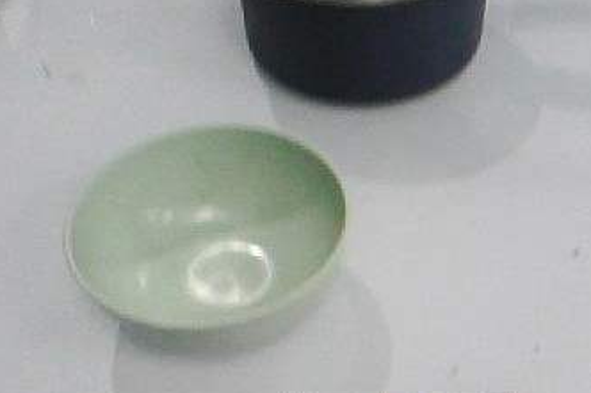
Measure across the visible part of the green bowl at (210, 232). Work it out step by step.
Actual size ≈ 13.4 cm
Edges: (66, 231), (344, 231)
Apparent size = 344 - 66 = 278 px
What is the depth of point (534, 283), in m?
0.469
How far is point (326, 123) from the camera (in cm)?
55.2
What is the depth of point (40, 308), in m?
0.456
